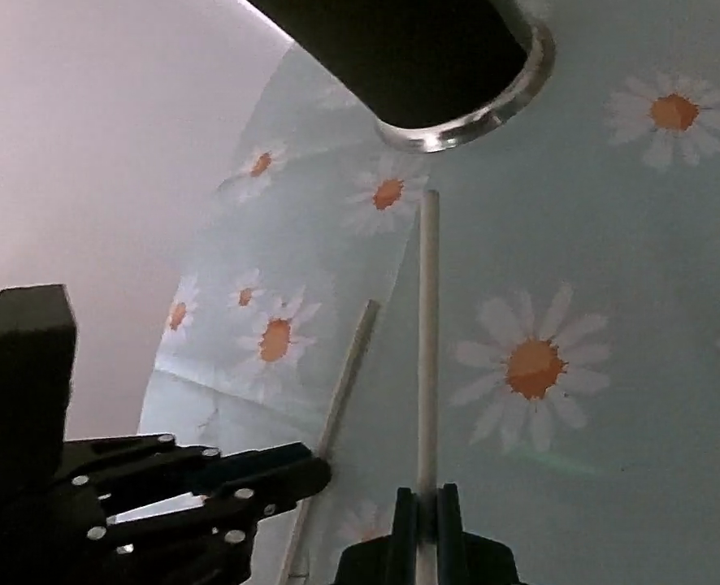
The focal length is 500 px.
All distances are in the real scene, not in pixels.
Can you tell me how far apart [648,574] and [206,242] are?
36.8 centimetres

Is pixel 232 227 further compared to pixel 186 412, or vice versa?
pixel 232 227

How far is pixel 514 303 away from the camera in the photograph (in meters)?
0.197

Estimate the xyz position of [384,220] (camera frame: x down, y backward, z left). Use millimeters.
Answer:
(-39, -265, -13)

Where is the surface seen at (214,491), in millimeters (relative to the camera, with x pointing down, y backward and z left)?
(81, -192, 63)

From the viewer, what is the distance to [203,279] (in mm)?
371

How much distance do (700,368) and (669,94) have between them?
129 millimetres

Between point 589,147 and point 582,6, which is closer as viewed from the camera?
point 589,147

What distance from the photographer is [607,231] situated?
18.2 cm

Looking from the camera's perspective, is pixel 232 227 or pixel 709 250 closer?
pixel 709 250

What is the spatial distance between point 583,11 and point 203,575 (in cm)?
32.7

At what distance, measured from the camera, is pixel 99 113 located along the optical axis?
1.275 metres

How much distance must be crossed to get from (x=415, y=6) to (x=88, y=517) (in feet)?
0.786

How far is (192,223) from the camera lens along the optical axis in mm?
1552

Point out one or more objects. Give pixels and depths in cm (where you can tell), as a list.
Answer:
- beige chopstick (350, 370): 24.0 cm
- white chopstick (429, 327)

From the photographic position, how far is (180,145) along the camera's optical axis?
1.486 m

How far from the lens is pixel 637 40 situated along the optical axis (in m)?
0.206

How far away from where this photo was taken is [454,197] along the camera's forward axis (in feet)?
0.788
